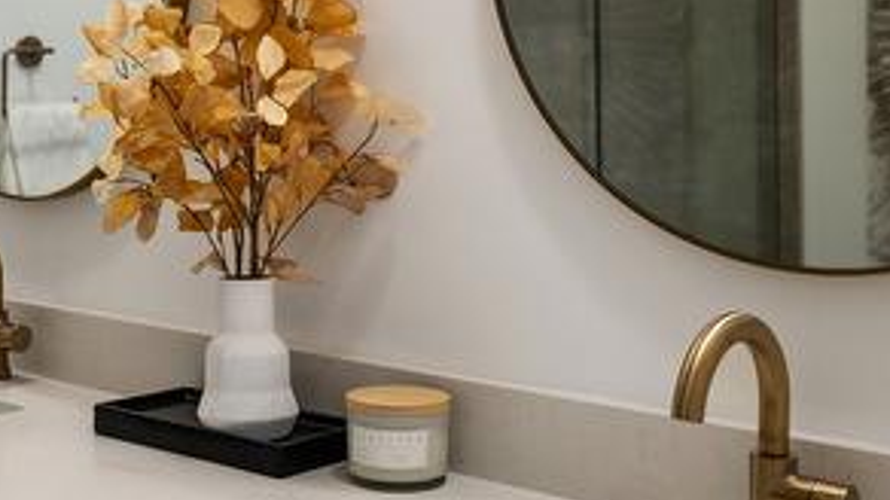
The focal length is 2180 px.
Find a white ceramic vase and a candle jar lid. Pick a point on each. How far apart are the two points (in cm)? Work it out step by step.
White ceramic vase: pixel (248, 367), depth ≈ 256.5 cm
Candle jar lid: pixel (400, 400), depth ≈ 246.2 cm
Gap in the image plane ≈ 17.6 cm
Depth gap = 256.5 − 246.2 = 10.3 cm
Total distance = √(gap in the image plane² + depth gap²) = √(17.6² + 10.3²) = 20.4 cm
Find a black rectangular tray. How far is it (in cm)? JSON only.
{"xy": [220, 446], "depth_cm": 256.1}
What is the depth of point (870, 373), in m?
2.228
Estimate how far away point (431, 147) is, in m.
2.597
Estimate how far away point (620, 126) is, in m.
2.394
